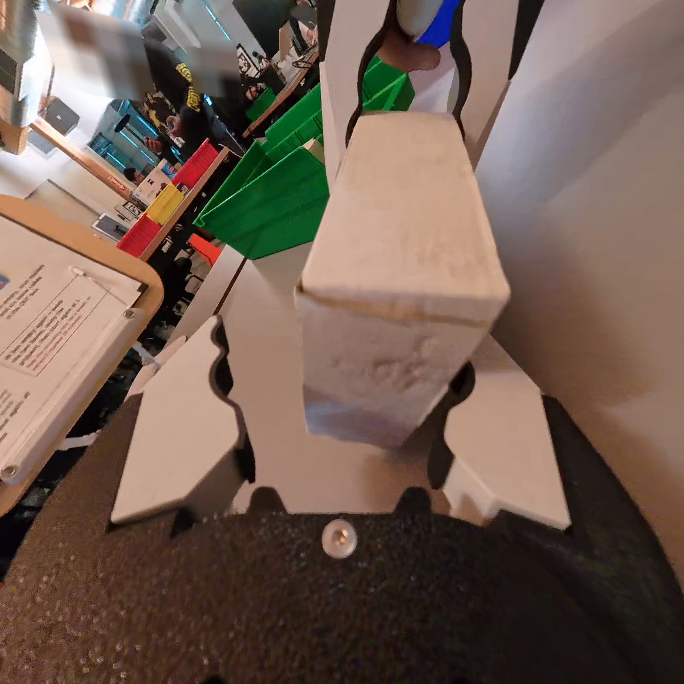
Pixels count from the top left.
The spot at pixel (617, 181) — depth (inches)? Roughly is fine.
7 in
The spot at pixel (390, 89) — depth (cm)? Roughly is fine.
36 cm
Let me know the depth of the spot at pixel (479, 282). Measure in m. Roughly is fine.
0.07 m
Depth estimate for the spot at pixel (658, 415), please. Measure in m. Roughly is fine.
0.11 m
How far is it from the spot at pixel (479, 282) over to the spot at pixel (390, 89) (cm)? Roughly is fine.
43 cm
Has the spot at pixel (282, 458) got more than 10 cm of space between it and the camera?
Yep
